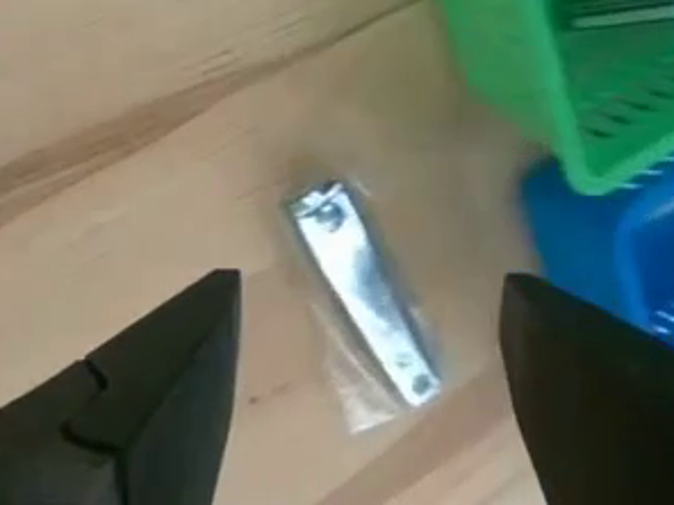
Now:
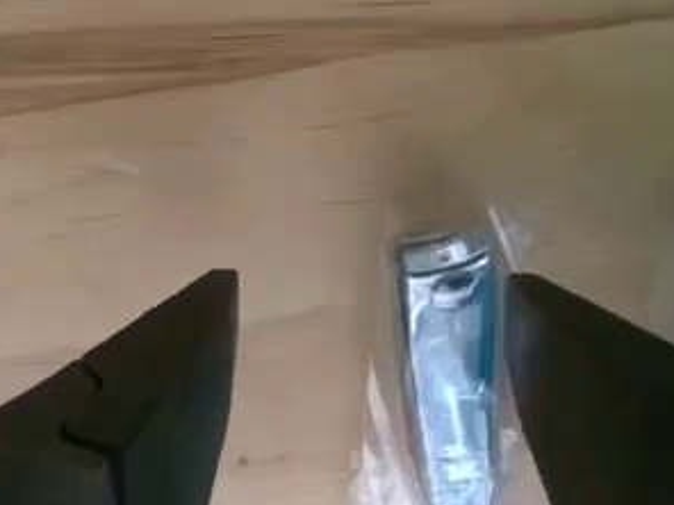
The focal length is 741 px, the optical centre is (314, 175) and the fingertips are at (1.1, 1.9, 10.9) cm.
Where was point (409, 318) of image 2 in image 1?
[314, 249]
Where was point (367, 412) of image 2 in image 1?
[322, 331]
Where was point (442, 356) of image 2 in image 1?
[345, 266]
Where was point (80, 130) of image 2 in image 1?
[70, 206]
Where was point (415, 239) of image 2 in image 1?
[293, 195]
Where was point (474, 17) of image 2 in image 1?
[277, 53]
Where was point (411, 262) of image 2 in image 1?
[296, 209]
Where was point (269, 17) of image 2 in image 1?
[158, 97]
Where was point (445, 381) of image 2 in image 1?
[356, 283]
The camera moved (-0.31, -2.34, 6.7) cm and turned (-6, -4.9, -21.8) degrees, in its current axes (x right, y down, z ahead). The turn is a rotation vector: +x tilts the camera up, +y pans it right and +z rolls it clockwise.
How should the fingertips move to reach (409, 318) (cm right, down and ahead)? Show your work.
Match in image 1: (314, 249)
Lens distortion: small
Without the rotation = (314, 249) rotated by (6, 4.9, 21.8) degrees = (363, 180)
Parallax in y = 180 - 318 = -138 px
Pixels from centre = 180 - 175 = 5 px
Depth = (focal length × move down - pixels from centre × move ahead) / parallax = (741 × (-2.34) - 5 × 6.7) / (-138) = (-1733.94 - 33.5) / (-138) = -1767.44 / (-138) = 12.8 cm
Right of the camera = (x - centre x) × depth / focal length = (409 - 314) × 12.8 / 741 = 1.6 cm
Down from the camera = (y - centre y) × depth / focal length = (318 - 175) × 12.8 / 741 = 2.5 cm
Offset = (right, down, depth) - fingertips = (1.6, 2.5, 12.8) - (1.1, 1.9, 10.9) = (0.5, 0.6, 1.9) cm
Between the fingers? no
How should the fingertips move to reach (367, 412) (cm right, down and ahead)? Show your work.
Match in image 1: (322, 331)
Lens distortion: small
Without the rotation = (322, 331) rotated by (6, 4.9, 21.8) degrees = (340, 257)
Parallax in y = 257 - 412 = -155 px
Pixels from centre = 257 - 175 = 82 px
Depth = (focal length × move down - pixels from centre × move ahead) / parallax = (741 × (-2.34) - 82 × 6.7) / (-155) = (-1733.94 - 549.4) / (-155) = -2283.34 / (-155) = 14.7 cm
Right of the camera = (x - centre x) × depth / focal length = (367 - 314) × 14.7 / 741 = 1.1 cm
Down from the camera = (y - centre y) × depth / focal length = (412 - 175) × 14.7 / 741 = 4.7 cm
Offset = (right, down, depth) - fingertips = (1.1, 4.7, 14.7) - (1.1, 1.9, 10.9) = (0.0, 2.8, 3.8) cm
Between the fingers? no
